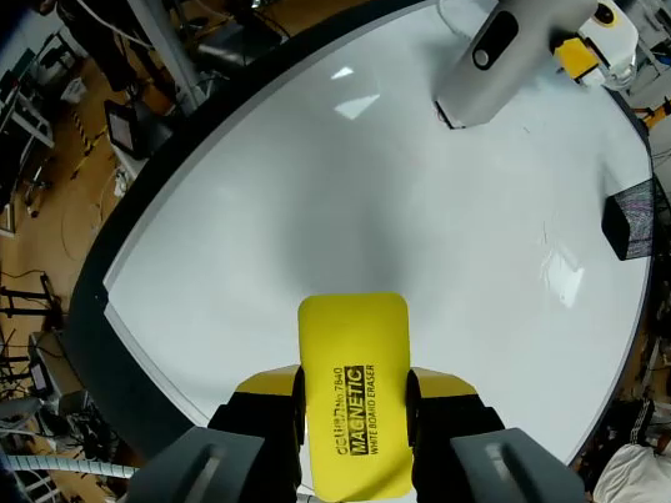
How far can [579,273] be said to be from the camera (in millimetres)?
196

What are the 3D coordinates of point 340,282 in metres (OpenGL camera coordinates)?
(0.004, -0.023, -0.196)

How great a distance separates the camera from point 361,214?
20.5 centimetres

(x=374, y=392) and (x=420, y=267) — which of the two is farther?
(x=420, y=267)

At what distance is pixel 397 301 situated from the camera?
105 mm

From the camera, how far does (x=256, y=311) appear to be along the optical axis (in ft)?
0.631

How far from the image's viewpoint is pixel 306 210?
205 millimetres

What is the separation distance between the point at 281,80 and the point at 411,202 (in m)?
0.184

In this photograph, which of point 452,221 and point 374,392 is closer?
point 374,392

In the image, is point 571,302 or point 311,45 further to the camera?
point 311,45

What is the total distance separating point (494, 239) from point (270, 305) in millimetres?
196

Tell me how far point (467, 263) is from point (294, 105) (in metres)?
0.213

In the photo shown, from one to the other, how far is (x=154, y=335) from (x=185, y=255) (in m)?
0.080

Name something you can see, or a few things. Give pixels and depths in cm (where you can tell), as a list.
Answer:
- eraser (352,393): 9.2 cm
- whiteboard (326,176): 21.0 cm
- probe (506,45)

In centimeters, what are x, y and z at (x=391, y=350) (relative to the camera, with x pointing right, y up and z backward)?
(2.2, -4.0, -9.9)

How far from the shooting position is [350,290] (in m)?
0.196

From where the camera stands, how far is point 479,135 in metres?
0.219

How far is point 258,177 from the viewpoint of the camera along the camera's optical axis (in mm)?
210
